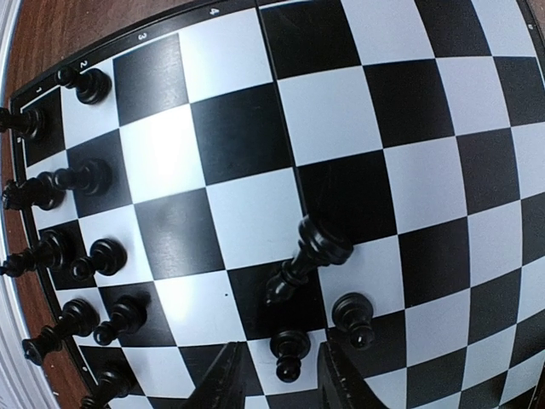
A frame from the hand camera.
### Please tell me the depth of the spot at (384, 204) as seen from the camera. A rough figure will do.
Estimated at 10 cm.

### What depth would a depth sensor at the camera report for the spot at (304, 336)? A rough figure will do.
Maybe 10 cm.

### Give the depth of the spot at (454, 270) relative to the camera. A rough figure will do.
Looks like 10 cm.

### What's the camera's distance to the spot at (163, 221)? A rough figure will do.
Roughly 10 cm.

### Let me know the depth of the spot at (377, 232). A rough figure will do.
It's about 10 cm away.

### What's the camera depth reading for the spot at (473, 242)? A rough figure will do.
10 cm.

